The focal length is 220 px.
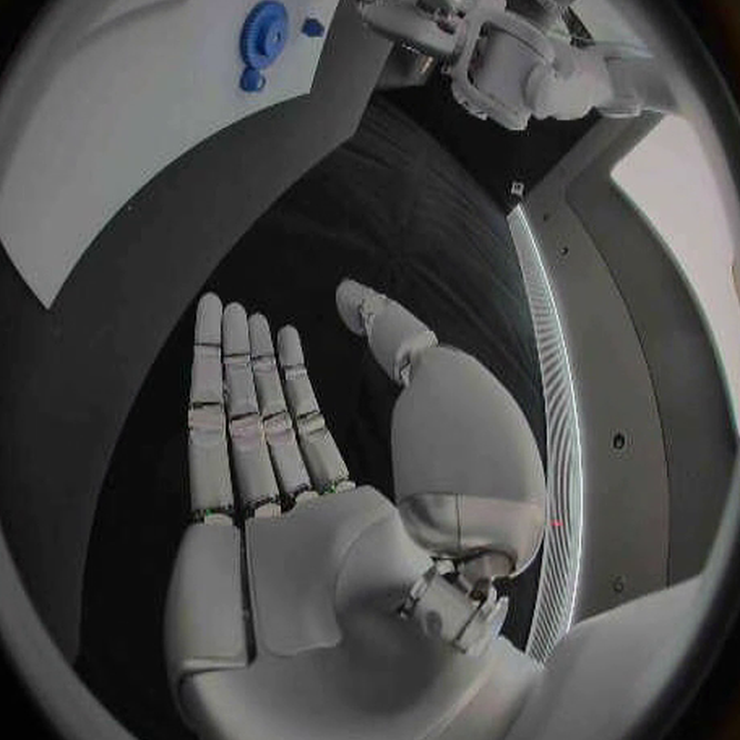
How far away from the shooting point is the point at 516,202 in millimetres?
2190

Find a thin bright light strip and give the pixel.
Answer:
[554,395]

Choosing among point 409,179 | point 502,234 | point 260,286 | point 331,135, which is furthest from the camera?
point 502,234

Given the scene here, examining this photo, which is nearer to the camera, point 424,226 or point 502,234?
point 424,226

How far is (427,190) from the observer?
128.2cm

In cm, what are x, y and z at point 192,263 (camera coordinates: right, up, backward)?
(-22.4, 10.7, -20.6)

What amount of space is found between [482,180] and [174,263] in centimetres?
308.7

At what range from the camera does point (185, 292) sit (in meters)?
0.219

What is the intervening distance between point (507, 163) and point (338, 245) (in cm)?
261.0

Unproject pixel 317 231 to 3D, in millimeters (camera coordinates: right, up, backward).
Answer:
(-201, 433, -766)

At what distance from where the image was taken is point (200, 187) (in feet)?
0.506

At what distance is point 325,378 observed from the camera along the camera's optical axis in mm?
635

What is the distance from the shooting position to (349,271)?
0.786 metres

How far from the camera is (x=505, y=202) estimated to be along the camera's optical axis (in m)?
2.233

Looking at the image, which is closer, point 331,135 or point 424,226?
point 331,135

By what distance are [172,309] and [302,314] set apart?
0.462 metres

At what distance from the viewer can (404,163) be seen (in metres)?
1.267

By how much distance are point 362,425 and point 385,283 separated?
0.472 metres
